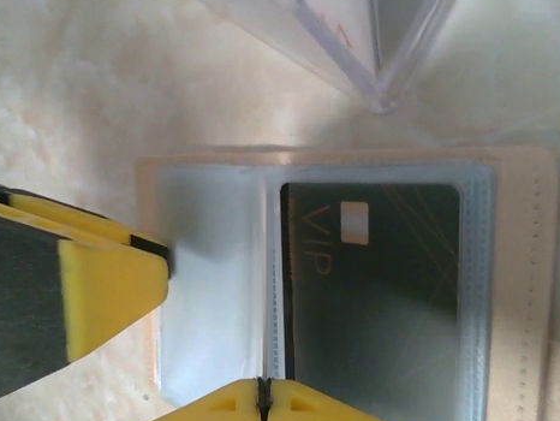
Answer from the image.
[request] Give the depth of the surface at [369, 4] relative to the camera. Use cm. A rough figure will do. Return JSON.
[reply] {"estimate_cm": 13}
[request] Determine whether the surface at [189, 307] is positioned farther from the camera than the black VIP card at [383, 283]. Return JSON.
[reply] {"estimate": true}
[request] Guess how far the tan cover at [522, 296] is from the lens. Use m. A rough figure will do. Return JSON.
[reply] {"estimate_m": 0.11}
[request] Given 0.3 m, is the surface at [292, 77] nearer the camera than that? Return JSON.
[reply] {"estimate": true}
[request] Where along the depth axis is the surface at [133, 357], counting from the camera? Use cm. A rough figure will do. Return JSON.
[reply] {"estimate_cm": 23}
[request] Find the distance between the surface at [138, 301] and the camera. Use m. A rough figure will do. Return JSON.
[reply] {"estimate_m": 0.15}
